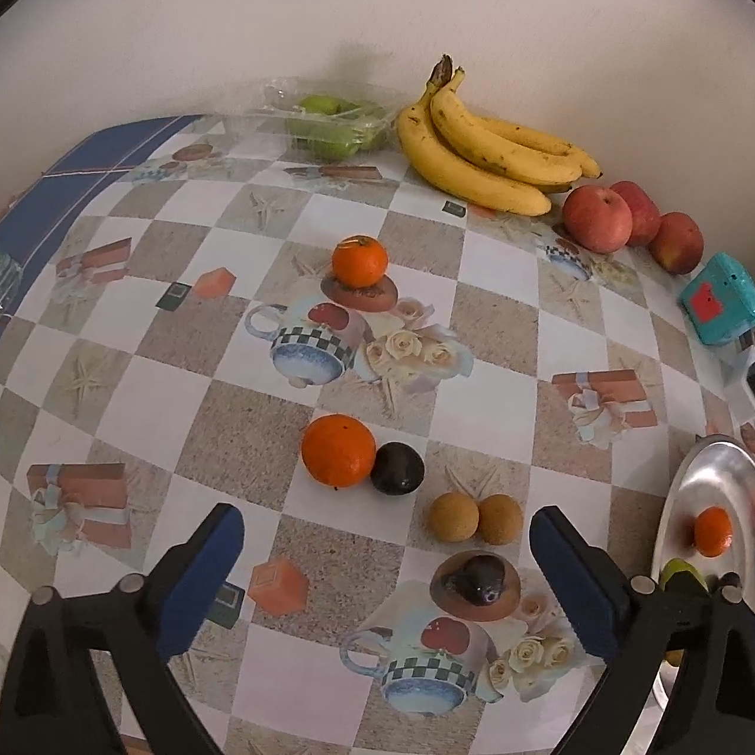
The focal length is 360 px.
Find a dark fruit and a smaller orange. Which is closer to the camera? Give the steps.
Dark fruit: at (398, 465), depth ≈ 17.8 cm
Smaller orange: at (359, 259), depth ≈ 22.0 cm
Compare the depths: 17.8 < 22.0
Closer to the camera: dark fruit
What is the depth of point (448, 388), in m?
0.221
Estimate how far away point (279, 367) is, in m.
0.214
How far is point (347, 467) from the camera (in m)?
0.169
